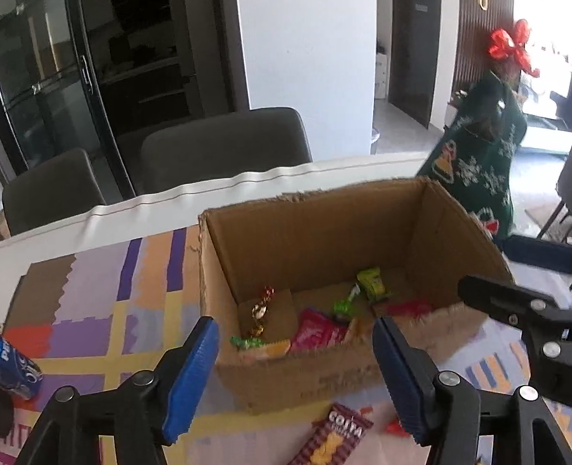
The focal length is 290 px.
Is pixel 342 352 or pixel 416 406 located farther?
pixel 342 352

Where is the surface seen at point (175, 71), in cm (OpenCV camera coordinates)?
(-116.4, -169.5, 258.5)

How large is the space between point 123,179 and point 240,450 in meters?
1.53

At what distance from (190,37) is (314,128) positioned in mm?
786

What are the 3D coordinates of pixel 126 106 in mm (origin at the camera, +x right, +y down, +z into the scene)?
(-1778, -1411, 2677)

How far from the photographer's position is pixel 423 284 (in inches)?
12.67

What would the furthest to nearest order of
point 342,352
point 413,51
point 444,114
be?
point 413,51 > point 444,114 > point 342,352

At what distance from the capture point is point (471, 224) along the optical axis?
22.3 cm

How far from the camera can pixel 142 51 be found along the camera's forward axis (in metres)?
2.55

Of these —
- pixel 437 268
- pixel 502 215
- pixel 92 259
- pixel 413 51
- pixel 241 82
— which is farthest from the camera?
pixel 413 51

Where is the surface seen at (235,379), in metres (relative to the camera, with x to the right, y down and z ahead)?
(-0.032, 0.092, 0.165)

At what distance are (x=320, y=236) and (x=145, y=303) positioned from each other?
10.25 inches

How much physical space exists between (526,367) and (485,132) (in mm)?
303

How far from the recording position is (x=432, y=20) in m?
2.17

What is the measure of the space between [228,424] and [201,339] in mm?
214

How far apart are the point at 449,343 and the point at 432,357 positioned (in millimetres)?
29

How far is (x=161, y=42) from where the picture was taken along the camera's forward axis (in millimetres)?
2541

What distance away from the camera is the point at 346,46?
1086 millimetres

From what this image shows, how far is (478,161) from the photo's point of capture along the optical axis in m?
0.30

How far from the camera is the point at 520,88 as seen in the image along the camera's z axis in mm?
1786

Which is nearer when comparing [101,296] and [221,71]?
[101,296]

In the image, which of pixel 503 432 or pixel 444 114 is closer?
pixel 503 432

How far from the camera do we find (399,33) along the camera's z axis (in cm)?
262.0
